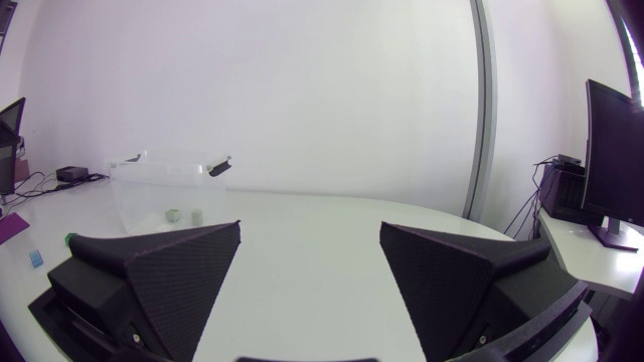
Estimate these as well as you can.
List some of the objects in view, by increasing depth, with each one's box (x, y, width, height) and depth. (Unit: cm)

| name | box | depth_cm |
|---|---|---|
| clear plastic bin | [108, 151, 117, 84] | 38.8 |
| small green object | [165, 209, 16, 13] | 41.4 |

